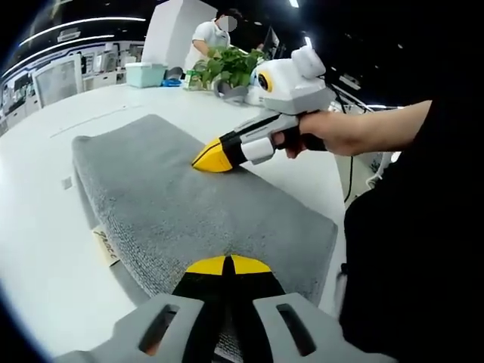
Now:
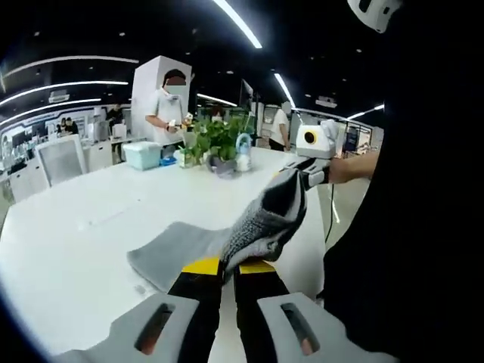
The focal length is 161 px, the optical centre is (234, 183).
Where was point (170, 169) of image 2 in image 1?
[172, 90]
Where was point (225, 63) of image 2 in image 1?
[254, 14]
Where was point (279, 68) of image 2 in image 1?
[310, 32]
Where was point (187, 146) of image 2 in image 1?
[195, 69]
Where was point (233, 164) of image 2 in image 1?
[243, 91]
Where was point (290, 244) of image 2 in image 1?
[304, 184]
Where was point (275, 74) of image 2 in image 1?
[305, 37]
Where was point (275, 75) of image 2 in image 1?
[305, 38]
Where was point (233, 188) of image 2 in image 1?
[239, 113]
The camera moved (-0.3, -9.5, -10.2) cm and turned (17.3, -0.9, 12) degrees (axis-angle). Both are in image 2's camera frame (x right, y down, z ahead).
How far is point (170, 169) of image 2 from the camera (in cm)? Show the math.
In image 1: (172, 90)
Lens distortion: too large to triangulate
Depth by eye ≈ 82.9 cm
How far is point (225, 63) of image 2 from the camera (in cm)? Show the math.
In image 1: (254, 14)
Lens distortion: too large to triangulate
Depth by eye ≈ 302.6 cm
